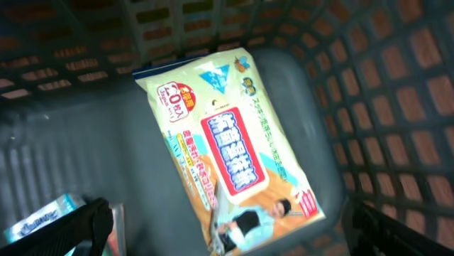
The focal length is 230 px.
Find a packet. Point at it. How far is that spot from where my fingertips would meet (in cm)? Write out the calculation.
Where the fingertips would meet: at (225, 210), depth ≈ 9.5 cm
Packet: at (250, 192), depth ≈ 23.3 cm
Forward = object depth − fingertip depth = 23.3 − 9.5 = 13.8 cm
Right of the fingertips ≈ 2.4 cm
Down from the fingertips ≈ 3.1 cm
Total distance = √(forward² + right² + down²) = √(13.8² + 2.4² + 3.1²) = 14.3 cm
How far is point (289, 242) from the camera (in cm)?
25.4
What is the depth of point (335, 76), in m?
0.24
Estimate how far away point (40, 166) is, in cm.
23.4
